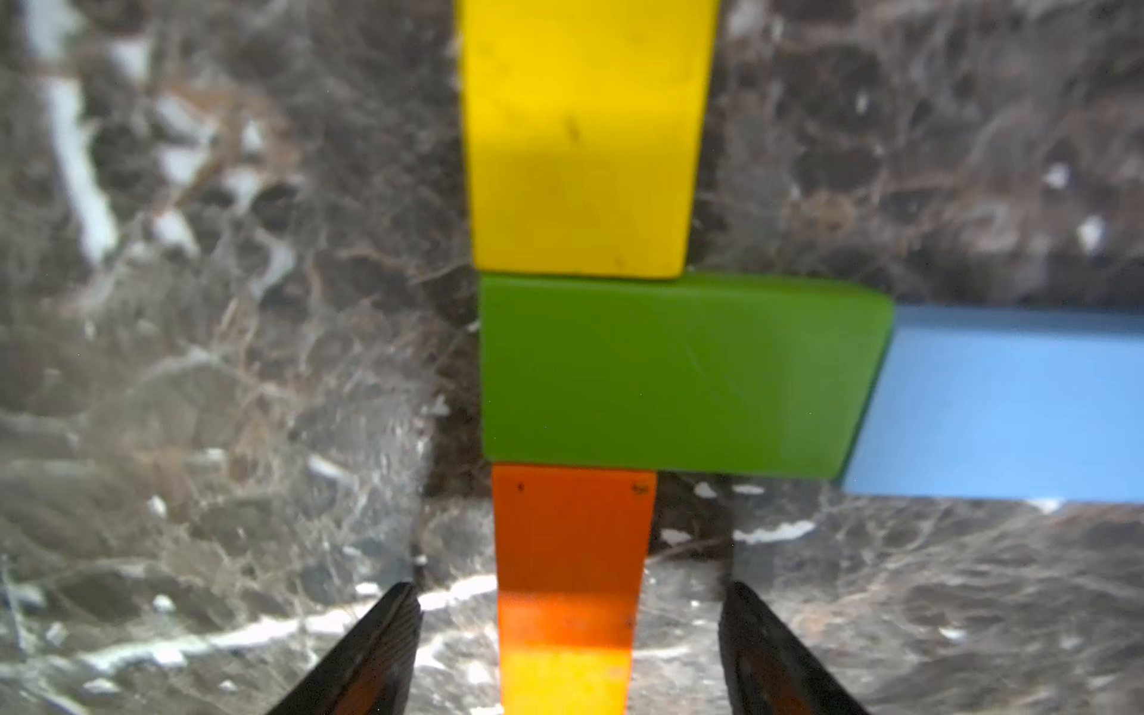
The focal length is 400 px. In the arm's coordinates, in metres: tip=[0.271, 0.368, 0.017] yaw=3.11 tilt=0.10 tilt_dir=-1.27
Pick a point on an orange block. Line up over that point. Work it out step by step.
Orange block: pixel (573, 544)
Spot straight below the gripper: (569, 593)
Gap right in the picture: about 0.001 m
Gap up in the picture: about 0.027 m
Picture right, in the arm's axes = (cos(yaw), sin(yaw)) = (cos(3.11), sin(3.11)) = (-1.000, 0.032)
Picture up, in the arm's axes = (-sin(yaw), cos(yaw)) = (-0.032, -1.000)
Move = gap right * picture right + gap up * picture up = 0.001 * (-1.000, 0.032) + 0.027 * (-0.032, -1.000) = (-0.002, -0.027) m
New position = tip + move = (0.271, 0.368) + (-0.002, -0.027) = (0.269, 0.341) m
Distance to move = sqrt((-0.002)^2 + (-0.027)^2) = 0.027 m
Lined up before the move (within 0.02 m)? 0.027 >= 0.02, so no
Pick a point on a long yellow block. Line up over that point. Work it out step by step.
Long yellow block: pixel (583, 136)
Spot straight below the gripper: (569, 593)
Gap right in the picture: about 0.001 m
Gap up in the picture: about 0.089 m
Picture right, in the arm's axes = (cos(yaw), sin(yaw)) = (cos(3.11), sin(3.11)) = (-1.000, 0.032)
Picture up, in the arm's axes = (-sin(yaw), cos(yaw)) = (-0.032, -1.000)
Move = gap right * picture right + gap up * picture up = 0.001 * (-1.000, 0.032) + 0.089 * (-0.032, -1.000) = (-0.004, -0.089) m
New position = tip + move = (0.271, 0.368) + (-0.004, -0.089) = (0.267, 0.279) m
Distance to move = sqrt((-0.004)^2 + (-0.089)^2) = 0.089 m
Lined up before the move (within 0.02 m)? 0.089 >= 0.02, so no
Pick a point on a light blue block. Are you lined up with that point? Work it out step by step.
Light blue block: pixel (1003, 401)
Spot straight below the gripper: (569, 593)
Gap right in the picture: about 0.066 m
Gap up in the picture: about 0.055 m
Picture right, in the arm's axes = (cos(yaw), sin(yaw)) = (cos(3.11), sin(3.11)) = (-1.000, 0.032)
Picture up, in the arm's axes = (-sin(yaw), cos(yaw)) = (-0.032, -1.000)
Move = gap right * picture right + gap up * picture up = 0.066 * (-1.000, 0.032) + 0.055 * (-0.032, -1.000) = (-0.068, -0.053) m
New position = tip + move = (0.271, 0.368) + (-0.068, -0.053) = (0.203, 0.315) m
Distance to move = sqrt((-0.068)^2 + (-0.053)^2) = 0.086 m
Lined up (within 0.02 m)? 0.086 >= 0.02, so no
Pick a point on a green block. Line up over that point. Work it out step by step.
Green block: pixel (673, 376)
Spot straight below the gripper: (569, 593)
Gap right in the picture: about 0.015 m
Gap up in the picture: about 0.059 m
Picture right, in the arm's axes = (cos(yaw), sin(yaw)) = (cos(3.11), sin(3.11)) = (-1.000, 0.032)
Picture up, in the arm's axes = (-sin(yaw), cos(yaw)) = (-0.032, -1.000)
Move = gap right * picture right + gap up * picture up = 0.015 * (-1.000, 0.032) + 0.059 * (-0.032, -1.000) = (-0.017, -0.059) m
New position = tip + move = (0.271, 0.368) + (-0.017, -0.059) = (0.254, 0.309) m
Distance to move = sqrt((-0.017)^2 + (-0.059)^2) = 0.061 m
Lined up before the move (within 0.02 m)? 0.061 >= 0.02, so no
